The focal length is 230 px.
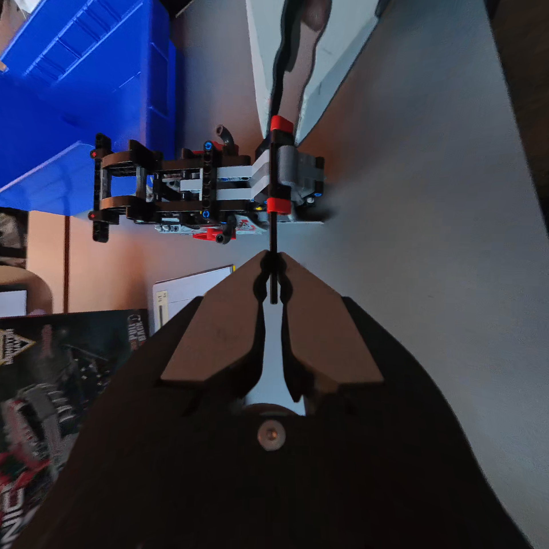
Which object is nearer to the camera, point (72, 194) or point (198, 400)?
point (198, 400)

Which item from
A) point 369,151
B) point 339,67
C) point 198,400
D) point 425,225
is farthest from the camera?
point 369,151

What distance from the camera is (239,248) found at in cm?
24.3

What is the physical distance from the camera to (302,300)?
93mm

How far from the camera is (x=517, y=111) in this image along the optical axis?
67.3 cm

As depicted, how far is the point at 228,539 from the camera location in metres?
0.038

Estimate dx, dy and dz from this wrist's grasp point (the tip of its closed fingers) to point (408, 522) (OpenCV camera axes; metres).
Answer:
(0.023, 0.057, -0.113)

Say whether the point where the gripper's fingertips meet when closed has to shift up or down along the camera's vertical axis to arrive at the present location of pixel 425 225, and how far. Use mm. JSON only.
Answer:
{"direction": "up", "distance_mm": 21}

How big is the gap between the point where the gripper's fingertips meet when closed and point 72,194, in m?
0.337

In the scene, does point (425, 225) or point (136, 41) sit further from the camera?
point (136, 41)

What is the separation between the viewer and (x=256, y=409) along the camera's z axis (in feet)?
0.711

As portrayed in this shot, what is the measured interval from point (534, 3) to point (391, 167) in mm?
1086

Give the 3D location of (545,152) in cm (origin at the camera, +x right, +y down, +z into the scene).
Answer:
(75.3, -34.0, 64.1)

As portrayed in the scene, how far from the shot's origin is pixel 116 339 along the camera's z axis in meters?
0.259

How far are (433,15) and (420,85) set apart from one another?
0.175 ft

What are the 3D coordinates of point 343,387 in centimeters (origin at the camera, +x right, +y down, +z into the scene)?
(1.9, 3.1, 6.3)

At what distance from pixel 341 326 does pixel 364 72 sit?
22.9cm

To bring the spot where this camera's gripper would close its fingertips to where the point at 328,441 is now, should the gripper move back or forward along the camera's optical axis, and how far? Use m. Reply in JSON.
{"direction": "back", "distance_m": 0.103}

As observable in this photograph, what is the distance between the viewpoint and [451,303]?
0.521 feet

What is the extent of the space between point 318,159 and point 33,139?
495 mm

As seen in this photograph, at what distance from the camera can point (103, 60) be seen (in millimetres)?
327

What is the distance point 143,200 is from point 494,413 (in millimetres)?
276

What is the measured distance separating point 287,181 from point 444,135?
0.422 feet

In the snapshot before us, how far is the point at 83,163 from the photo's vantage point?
0.786ft

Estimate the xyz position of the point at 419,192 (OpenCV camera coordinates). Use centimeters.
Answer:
(10.8, -6.2, 17.2)

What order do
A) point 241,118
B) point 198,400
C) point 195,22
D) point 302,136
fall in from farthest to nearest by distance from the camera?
point 195,22 > point 241,118 > point 302,136 > point 198,400
